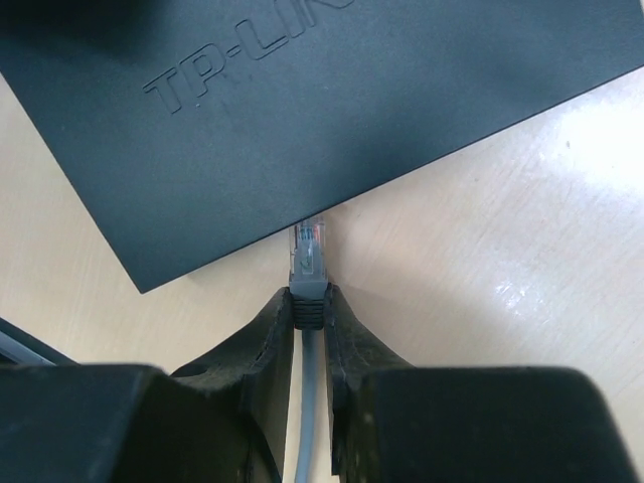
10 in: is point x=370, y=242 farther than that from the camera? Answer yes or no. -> no
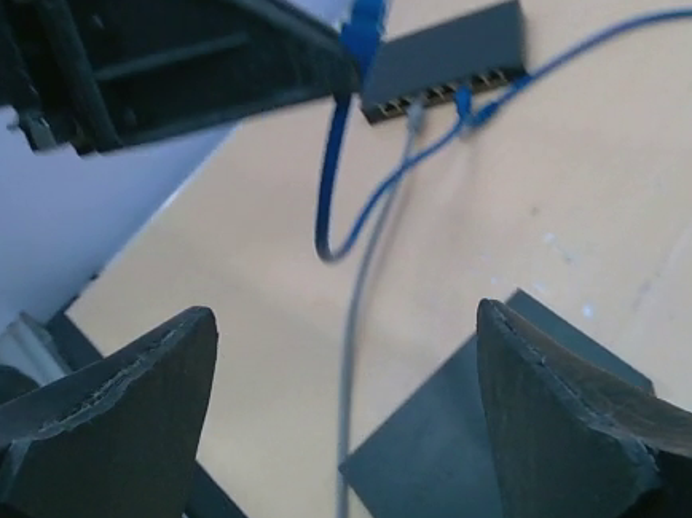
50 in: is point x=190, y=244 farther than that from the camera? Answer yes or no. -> no
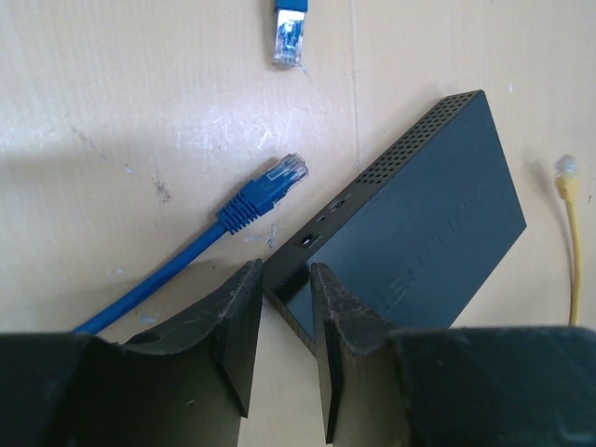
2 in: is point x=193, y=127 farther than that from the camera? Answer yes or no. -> yes
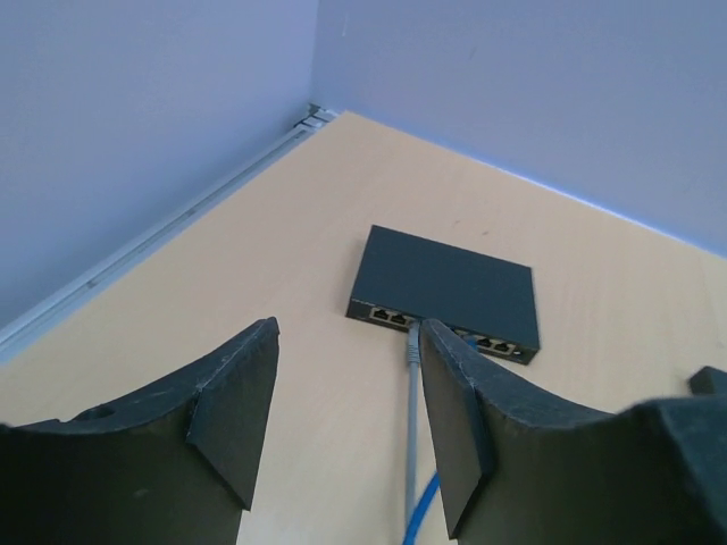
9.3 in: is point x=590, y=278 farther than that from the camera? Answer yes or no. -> yes
